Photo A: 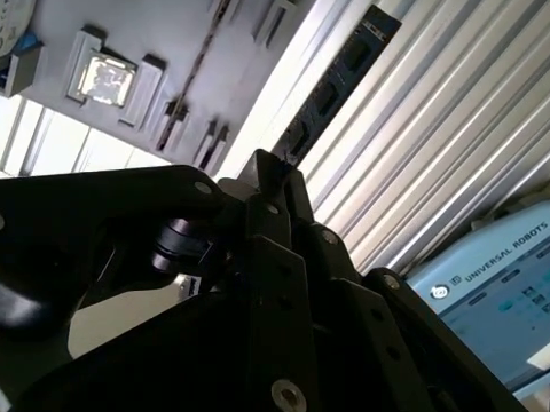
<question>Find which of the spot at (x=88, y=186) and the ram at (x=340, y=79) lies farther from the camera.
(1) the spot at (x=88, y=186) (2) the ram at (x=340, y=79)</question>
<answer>(2)</answer>
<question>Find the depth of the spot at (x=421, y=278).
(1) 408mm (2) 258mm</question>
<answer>(1)</answer>
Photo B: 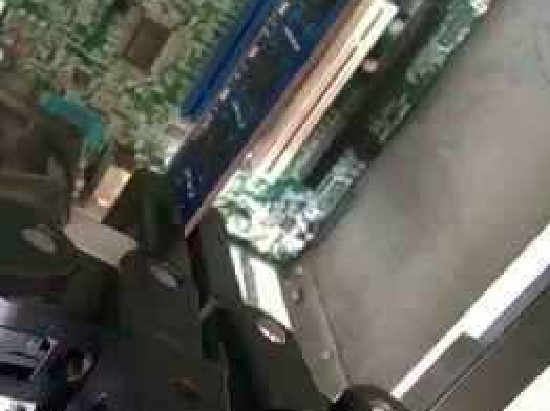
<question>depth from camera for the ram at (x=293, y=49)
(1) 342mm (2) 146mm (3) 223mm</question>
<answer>(2)</answer>
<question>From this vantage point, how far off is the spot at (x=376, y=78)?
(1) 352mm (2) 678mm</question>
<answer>(1)</answer>
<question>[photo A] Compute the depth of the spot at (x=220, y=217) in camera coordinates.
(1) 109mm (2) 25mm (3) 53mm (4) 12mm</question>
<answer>(1)</answer>
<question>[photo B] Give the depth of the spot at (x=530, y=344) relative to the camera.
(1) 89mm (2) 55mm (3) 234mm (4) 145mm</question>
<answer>(3)</answer>
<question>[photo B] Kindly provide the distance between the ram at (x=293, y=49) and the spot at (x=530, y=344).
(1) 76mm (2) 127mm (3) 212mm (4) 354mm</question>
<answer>(2)</answer>
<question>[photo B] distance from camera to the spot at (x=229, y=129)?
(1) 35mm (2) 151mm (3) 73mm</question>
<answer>(2)</answer>
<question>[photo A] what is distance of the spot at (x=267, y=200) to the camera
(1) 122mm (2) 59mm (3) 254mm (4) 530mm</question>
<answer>(1)</answer>
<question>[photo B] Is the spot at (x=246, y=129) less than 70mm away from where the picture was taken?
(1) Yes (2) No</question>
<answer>(2)</answer>
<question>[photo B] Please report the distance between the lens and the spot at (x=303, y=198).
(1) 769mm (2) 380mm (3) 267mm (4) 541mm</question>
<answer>(2)</answer>
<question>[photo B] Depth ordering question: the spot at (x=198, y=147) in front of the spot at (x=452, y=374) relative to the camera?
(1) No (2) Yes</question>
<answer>(2)</answer>
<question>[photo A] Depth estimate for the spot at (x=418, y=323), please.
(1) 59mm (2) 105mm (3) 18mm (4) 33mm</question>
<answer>(2)</answer>
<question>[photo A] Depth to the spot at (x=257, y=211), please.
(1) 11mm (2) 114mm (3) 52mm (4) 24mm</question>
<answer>(2)</answer>
